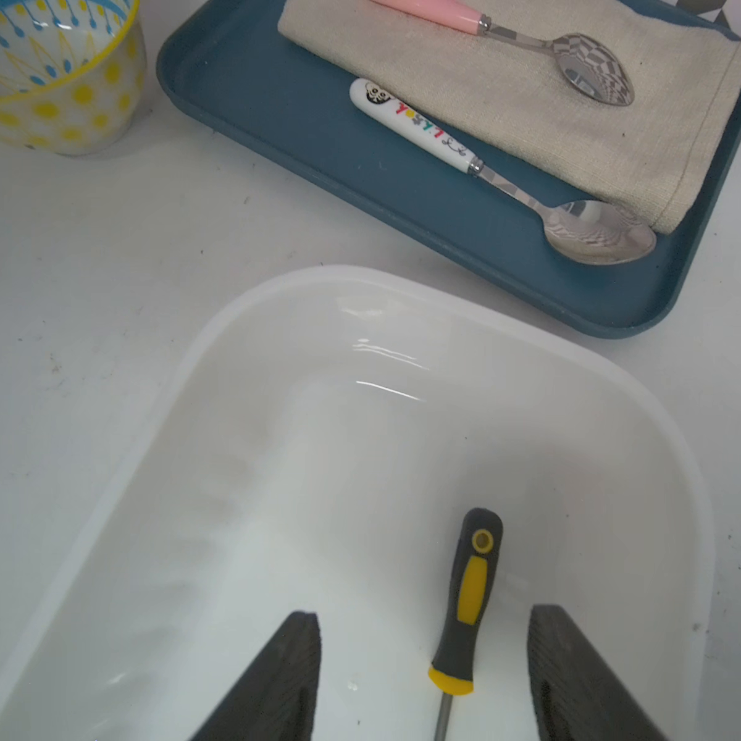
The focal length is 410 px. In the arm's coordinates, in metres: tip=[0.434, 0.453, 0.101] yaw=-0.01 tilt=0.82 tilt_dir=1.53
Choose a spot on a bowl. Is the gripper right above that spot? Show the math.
Bowl: pixel (36, 68)
Going straight down, the gripper lands at: (394, 589)
Offset right in the picture ≈ -0.208 m
Offset up in the picture ≈ 0.254 m
Picture right, in the arm's axes = (cos(yaw), sin(yaw)) = (cos(-0.01), sin(-0.01)) = (1.000, -0.010)
Picture up, in the arm's axes = (-sin(yaw), cos(yaw)) = (0.010, 1.000)
Move = offset right · picture right + offset up · picture up = -0.208 · (1.000, -0.010) + 0.254 · (0.010, 1.000) = (-0.205, 0.256) m
New position = tip + move = (0.434, 0.453) + (-0.205, 0.256) = (0.229, 0.709) m
Length of the move = √((-0.205)² + 0.256²) = 0.328 m
Lined up (within 0.02 m)? 0.328 ≥ 0.02, so no
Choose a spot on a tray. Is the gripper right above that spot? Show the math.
Tray: pixel (250, 83)
Going straight down, the gripper lands at: (394, 589)
Offset right in the picture ≈ -0.084 m
Offset up in the picture ≈ 0.249 m
Picture right, in the arm's axes = (cos(yaw), sin(yaw)) = (cos(-0.01), sin(-0.01)) = (1.000, -0.010)
Picture up, in the arm's axes = (-sin(yaw), cos(yaw)) = (0.010, 1.000)
Move = offset right · picture right + offset up · picture up = -0.084 · (1.000, -0.010) + 0.249 · (0.010, 1.000) = (-0.082, 0.250) m
New position = tip + move = (0.434, 0.453) + (-0.082, 0.250) = (0.352, 0.703) m
Length of the move = √((-0.082)² + 0.250²) = 0.263 m
Lined up (within 0.02 m)? 0.263 ≥ 0.02, so no
